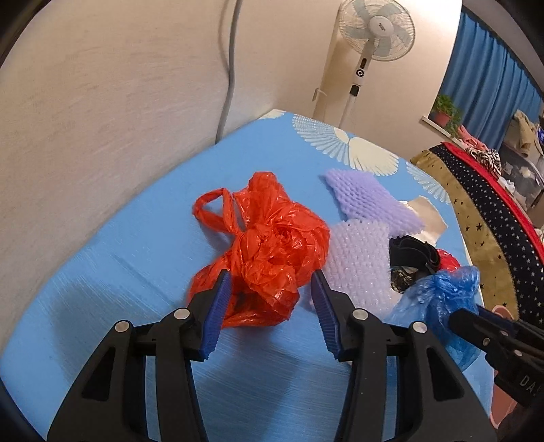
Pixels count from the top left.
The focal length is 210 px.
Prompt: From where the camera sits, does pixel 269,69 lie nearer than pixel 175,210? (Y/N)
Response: N

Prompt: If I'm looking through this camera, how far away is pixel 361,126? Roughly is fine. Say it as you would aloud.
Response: One hundred twenty-eight centimetres

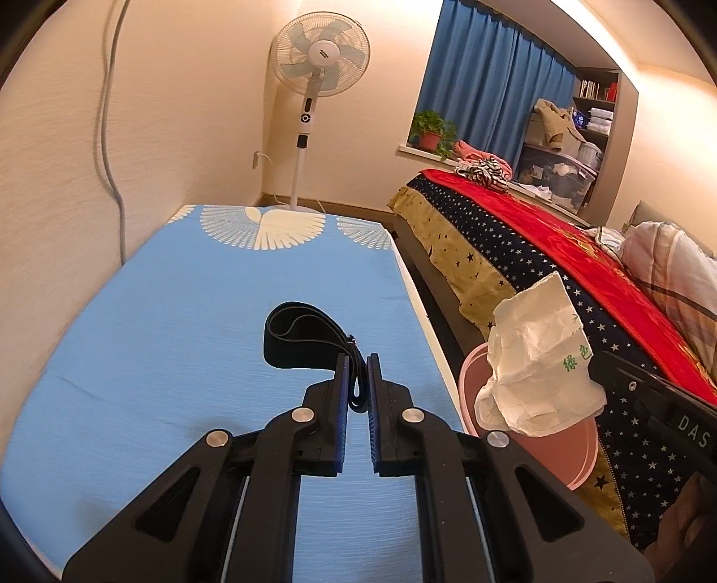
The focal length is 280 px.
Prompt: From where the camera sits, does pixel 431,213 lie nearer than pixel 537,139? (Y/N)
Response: Y

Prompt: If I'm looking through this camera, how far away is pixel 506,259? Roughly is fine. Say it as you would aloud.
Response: Fifty-three centimetres

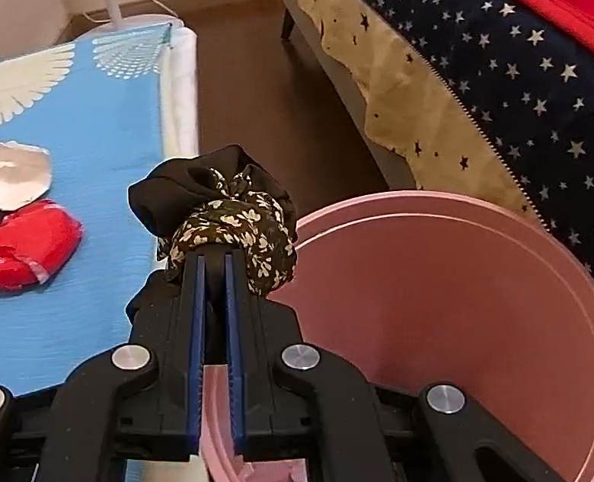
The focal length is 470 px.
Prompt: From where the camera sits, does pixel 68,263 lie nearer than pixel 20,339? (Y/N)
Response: N

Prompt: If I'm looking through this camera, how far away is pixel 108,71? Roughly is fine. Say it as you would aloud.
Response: Forty-five centimetres

